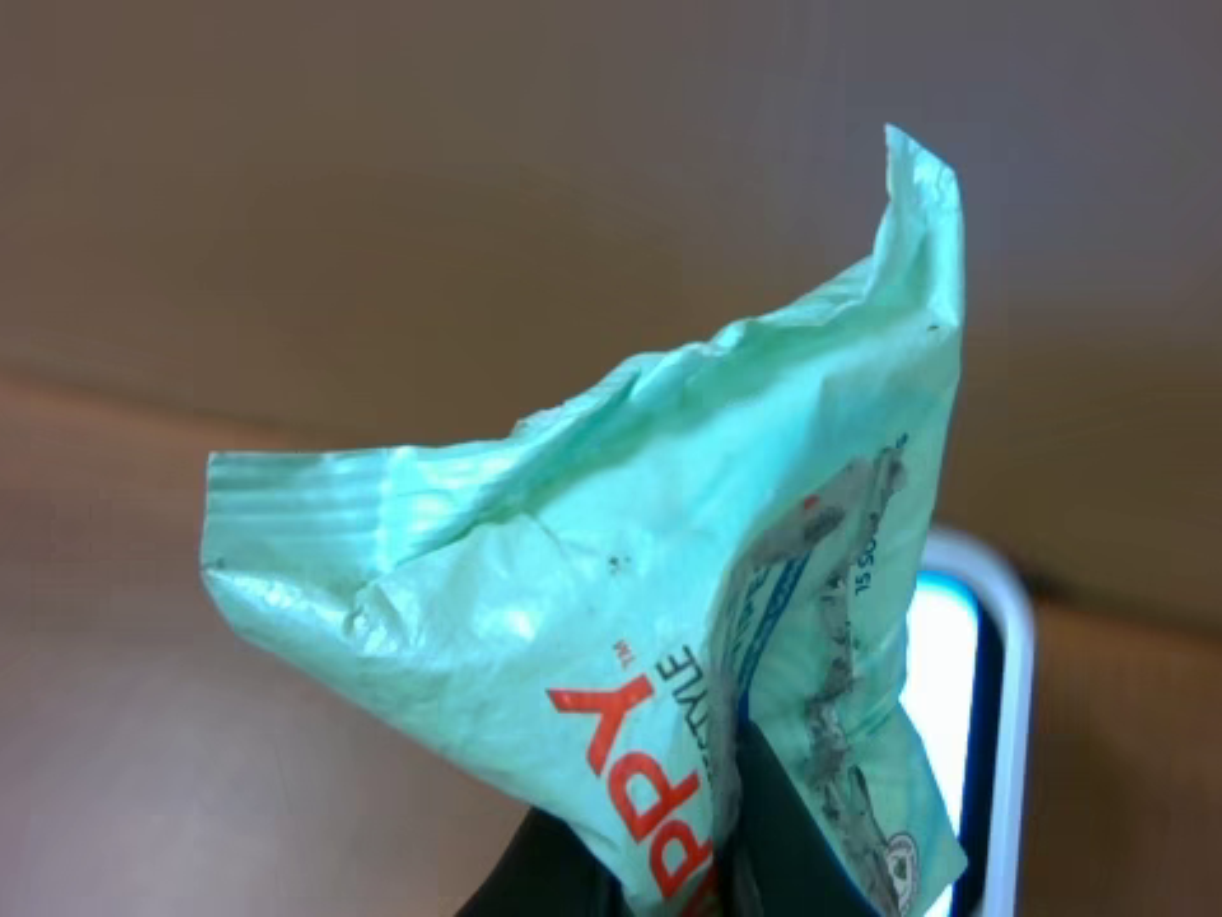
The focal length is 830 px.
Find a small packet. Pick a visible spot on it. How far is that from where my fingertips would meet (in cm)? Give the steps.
Where the fingertips would meet: at (672, 759), depth ≈ 9.5 cm
Small packet: at (576, 589), depth ≈ 6.8 cm
Forward = object depth - fingertip depth = 6.8 - 9.5 = -2.7 cm
Right of the fingertips ≈ -0.8 cm
Down from the fingertips ≈ -2.4 cm
Straight-line distance = √(forward² + right² + down²) = √((-2.7)² + (-0.8)² + (-2.4)²) = 3.7 cm
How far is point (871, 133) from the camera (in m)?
0.171
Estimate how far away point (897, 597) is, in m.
0.095
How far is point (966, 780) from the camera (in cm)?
18.9
